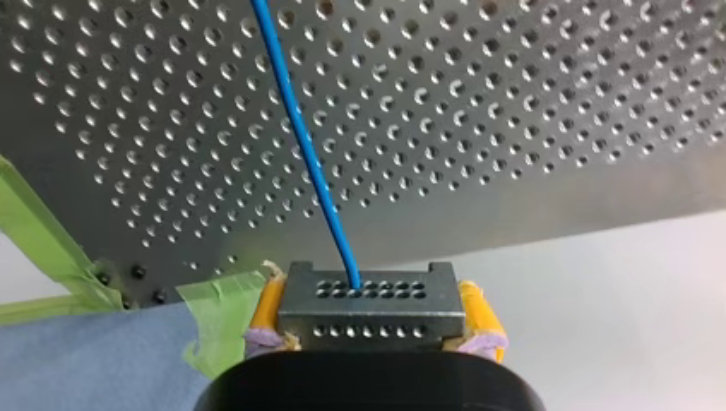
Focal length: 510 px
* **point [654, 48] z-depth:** 26.2 cm
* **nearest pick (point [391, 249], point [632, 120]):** point [632, 120]
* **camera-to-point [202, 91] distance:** 28.4 cm
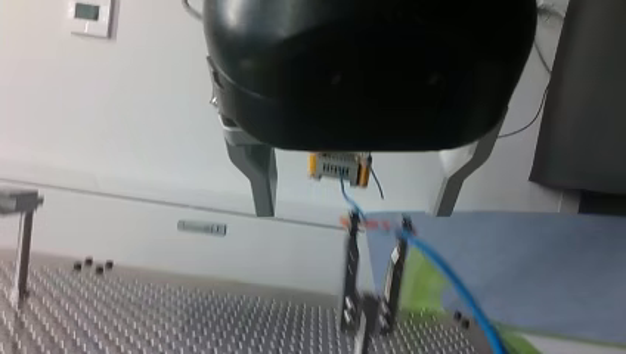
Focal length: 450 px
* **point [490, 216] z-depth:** 109.2 cm
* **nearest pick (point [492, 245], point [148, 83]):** point [492, 245]
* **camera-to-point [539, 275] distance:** 86.3 cm
